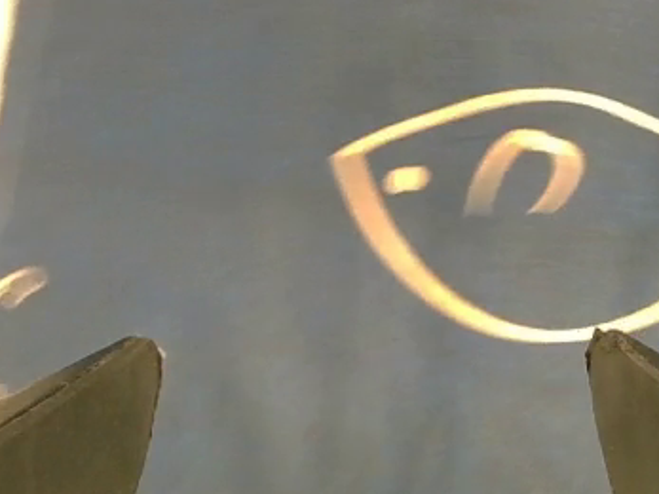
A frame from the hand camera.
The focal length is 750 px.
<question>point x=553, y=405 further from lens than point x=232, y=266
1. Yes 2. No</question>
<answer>2. No</answer>
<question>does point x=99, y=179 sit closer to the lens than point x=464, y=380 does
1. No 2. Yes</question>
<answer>1. No</answer>
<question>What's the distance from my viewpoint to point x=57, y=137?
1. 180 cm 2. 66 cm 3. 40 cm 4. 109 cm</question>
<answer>3. 40 cm</answer>
